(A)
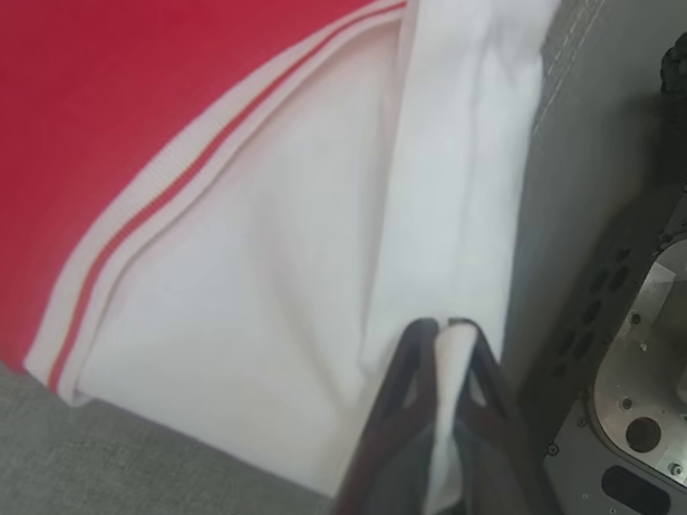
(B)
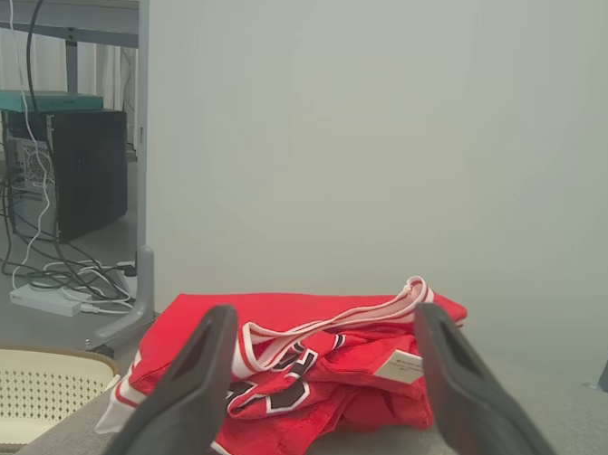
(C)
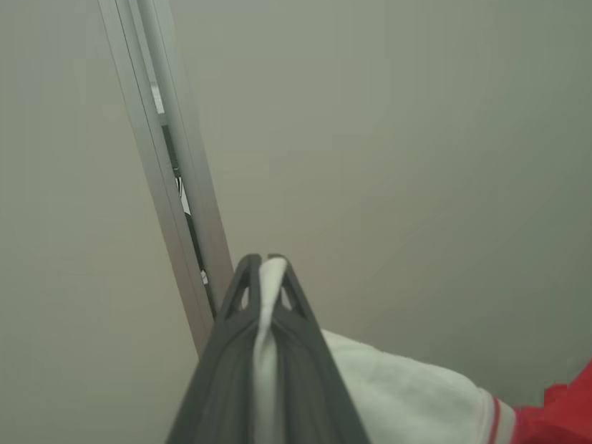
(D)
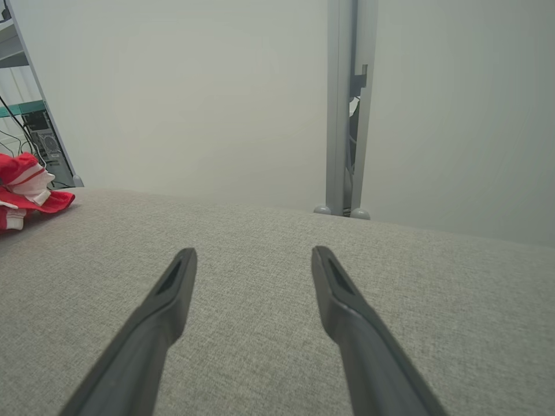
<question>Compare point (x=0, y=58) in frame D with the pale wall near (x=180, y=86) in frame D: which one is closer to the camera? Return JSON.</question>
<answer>{"value": "pale wall near (x=180, y=86) in frame D"}</answer>
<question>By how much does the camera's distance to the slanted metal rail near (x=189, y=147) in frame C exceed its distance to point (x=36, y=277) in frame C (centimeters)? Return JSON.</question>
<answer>{"value_cm": 7.4}</answer>
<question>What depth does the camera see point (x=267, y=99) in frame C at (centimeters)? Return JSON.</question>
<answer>{"value_cm": 45.1}</answer>
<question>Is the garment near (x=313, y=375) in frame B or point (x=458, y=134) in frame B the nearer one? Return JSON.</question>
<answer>{"value": "garment near (x=313, y=375) in frame B"}</answer>
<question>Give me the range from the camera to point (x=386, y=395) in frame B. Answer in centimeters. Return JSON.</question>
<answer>{"value_cm": 27.8}</answer>
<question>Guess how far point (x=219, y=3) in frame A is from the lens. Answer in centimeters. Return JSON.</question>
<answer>{"value_cm": 17.7}</answer>
